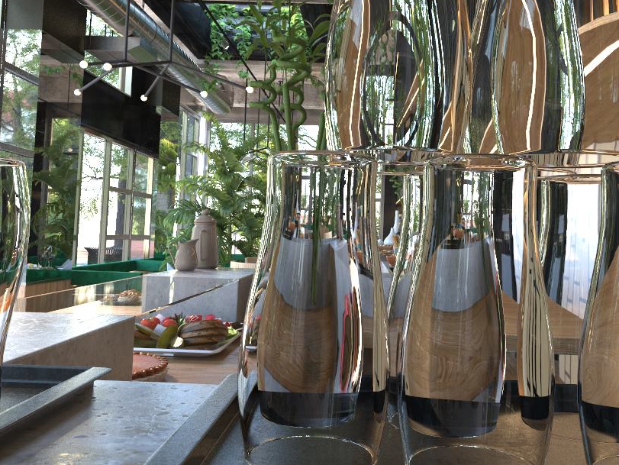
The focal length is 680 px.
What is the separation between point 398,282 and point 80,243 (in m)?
9.10

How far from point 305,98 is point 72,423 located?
13.8 metres

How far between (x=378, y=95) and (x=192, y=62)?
32.6 ft

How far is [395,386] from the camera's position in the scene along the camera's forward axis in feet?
1.78

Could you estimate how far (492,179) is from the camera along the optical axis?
422mm

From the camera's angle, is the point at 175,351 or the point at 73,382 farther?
the point at 175,351

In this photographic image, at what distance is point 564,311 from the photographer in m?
0.52

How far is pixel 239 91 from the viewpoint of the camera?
1411cm

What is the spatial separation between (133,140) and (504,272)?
10.5 m

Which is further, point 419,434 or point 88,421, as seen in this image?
point 88,421

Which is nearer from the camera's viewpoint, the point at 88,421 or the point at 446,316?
the point at 446,316

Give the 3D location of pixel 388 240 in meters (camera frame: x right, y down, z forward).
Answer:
(0.74, 0.07, 6.27)

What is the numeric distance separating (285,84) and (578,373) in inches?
76.3

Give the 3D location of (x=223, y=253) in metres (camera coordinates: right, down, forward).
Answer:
(-1.31, 0.32, 10.48)

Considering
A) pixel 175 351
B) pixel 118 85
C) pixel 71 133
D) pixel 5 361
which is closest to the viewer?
pixel 5 361

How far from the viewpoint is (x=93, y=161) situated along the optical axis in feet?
30.8

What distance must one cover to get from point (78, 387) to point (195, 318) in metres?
1.25

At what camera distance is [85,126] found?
8.90m

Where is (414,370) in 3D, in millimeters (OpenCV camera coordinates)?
(67, 88, 434)

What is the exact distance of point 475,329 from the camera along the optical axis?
413mm

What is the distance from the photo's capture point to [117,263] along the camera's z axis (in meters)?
9.94

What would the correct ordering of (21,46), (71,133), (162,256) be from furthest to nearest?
(162,256) → (71,133) → (21,46)

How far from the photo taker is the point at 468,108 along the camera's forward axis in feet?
1.49
